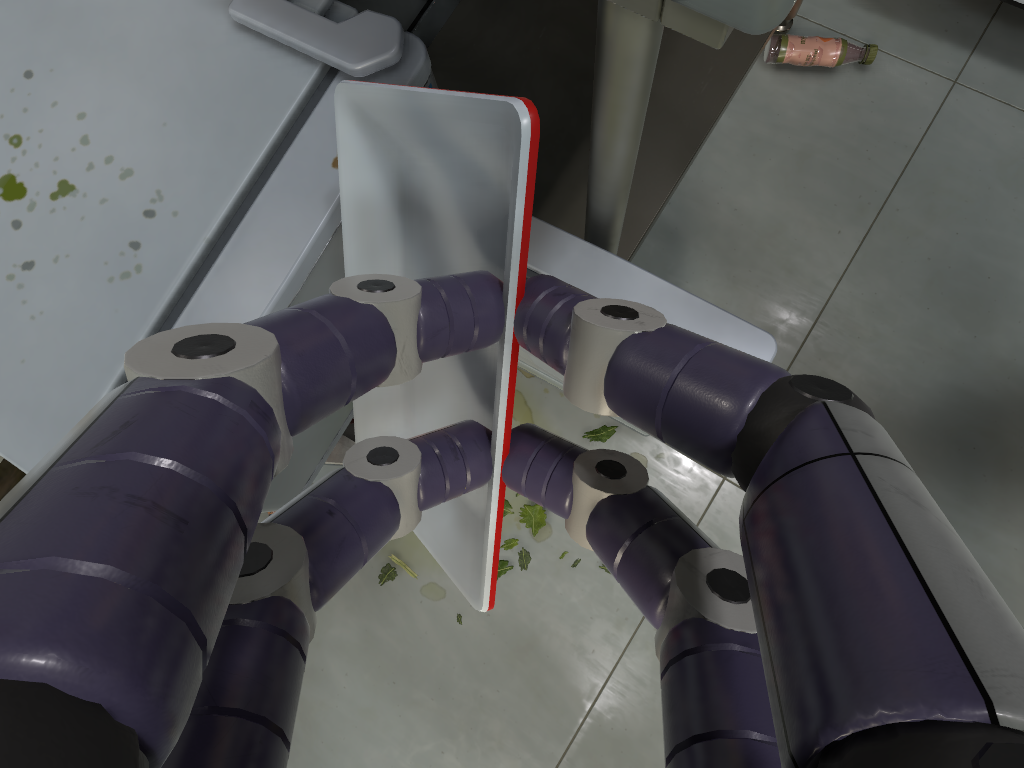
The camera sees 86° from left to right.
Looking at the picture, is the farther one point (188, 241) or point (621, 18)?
point (188, 241)

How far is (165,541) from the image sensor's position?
70 mm

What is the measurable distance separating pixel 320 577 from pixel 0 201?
382 mm

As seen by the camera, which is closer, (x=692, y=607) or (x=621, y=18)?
(x=692, y=607)

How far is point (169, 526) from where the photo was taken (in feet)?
0.234

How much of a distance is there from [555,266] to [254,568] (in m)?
0.430

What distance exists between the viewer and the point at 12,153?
1.169 feet

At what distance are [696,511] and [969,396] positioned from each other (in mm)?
473

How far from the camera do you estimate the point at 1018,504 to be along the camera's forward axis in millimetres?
850

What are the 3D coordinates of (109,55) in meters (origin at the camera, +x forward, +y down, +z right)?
(0.361, -0.216, -0.264)

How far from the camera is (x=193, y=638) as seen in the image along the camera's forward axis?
6.7 cm

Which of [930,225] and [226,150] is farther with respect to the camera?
[930,225]

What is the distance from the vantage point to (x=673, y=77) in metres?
0.856

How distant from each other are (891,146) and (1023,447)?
0.544 metres

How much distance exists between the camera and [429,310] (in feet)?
0.520

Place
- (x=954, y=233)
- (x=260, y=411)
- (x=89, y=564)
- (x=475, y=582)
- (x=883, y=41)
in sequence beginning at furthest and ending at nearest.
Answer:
(x=883, y=41) > (x=954, y=233) > (x=475, y=582) > (x=260, y=411) > (x=89, y=564)

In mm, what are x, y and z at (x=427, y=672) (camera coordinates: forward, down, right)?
(899, 471, -138)

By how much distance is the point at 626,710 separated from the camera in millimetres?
859

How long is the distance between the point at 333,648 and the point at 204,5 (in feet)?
2.936

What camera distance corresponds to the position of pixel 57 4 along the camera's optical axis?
373mm

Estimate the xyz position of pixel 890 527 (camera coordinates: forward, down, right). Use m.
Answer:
(0.075, 0.020, 0.052)

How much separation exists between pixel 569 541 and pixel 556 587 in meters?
0.076

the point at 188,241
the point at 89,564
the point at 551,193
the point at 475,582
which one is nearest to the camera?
the point at 89,564
